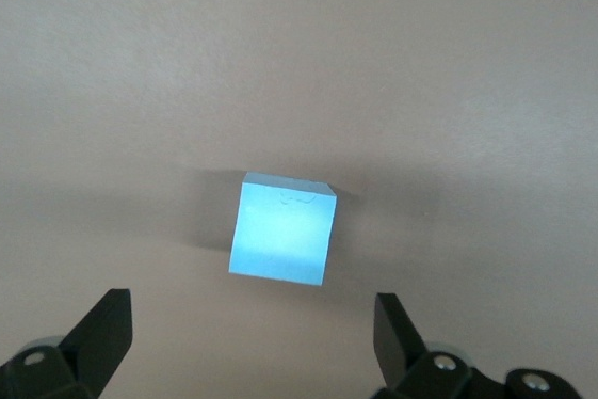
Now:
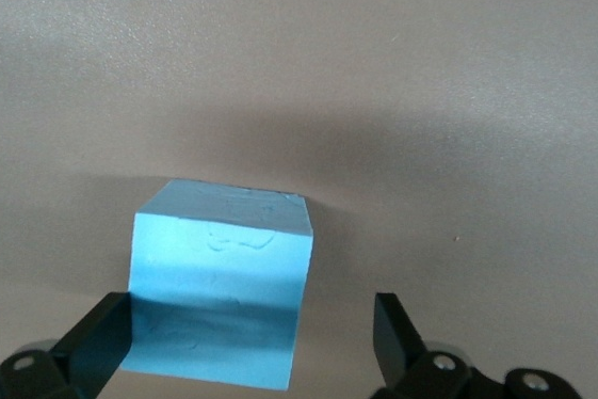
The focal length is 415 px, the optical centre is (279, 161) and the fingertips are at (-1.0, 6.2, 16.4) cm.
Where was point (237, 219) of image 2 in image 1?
[295, 187]
